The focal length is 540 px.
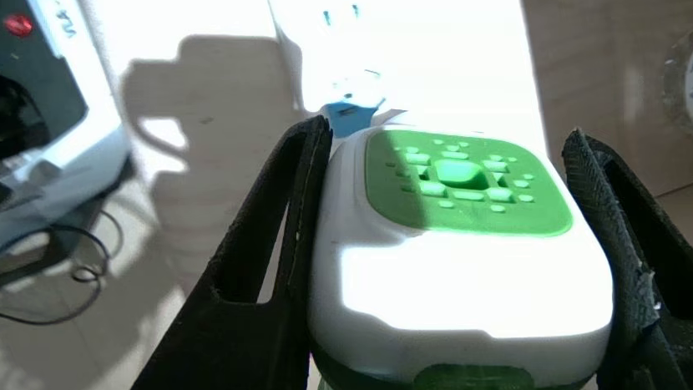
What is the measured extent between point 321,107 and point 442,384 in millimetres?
200

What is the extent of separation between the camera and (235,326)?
0.069 m

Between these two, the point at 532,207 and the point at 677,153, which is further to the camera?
the point at 677,153

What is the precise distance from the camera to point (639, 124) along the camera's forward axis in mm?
299

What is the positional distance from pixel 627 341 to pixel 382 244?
0.037 m

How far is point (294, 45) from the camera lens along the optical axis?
0.255 meters

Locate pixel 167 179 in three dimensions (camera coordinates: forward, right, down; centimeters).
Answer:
(26.0, -8.3, -0.8)

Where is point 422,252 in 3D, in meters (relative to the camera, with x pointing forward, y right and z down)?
(0.074, 0.011, 0.008)

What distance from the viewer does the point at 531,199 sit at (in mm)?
84

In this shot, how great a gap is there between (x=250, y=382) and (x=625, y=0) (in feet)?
0.989

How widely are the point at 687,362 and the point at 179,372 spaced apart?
0.059 metres

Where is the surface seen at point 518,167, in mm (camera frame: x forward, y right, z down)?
(91, 30, -5)

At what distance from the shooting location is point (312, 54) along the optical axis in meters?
0.257

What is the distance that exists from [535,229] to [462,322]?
19 millimetres

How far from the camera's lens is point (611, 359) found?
0.253 ft

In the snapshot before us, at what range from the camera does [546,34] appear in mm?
276

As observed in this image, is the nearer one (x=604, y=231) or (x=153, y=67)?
(x=604, y=231)

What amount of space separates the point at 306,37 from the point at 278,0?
0.021m

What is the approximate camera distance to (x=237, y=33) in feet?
0.823

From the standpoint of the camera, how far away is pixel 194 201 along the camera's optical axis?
10.42 inches

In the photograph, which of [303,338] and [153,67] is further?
[153,67]
